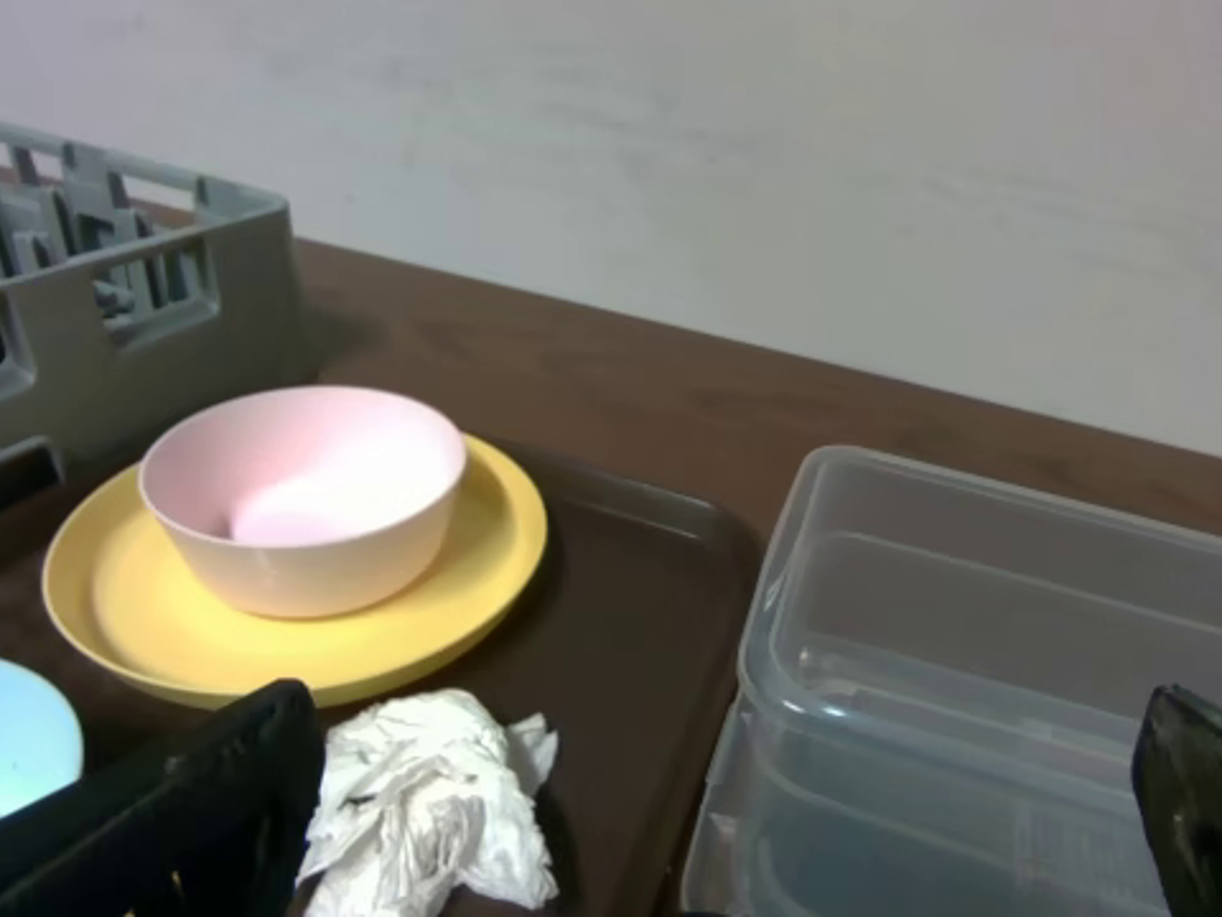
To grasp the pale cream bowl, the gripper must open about 10.7 cm.
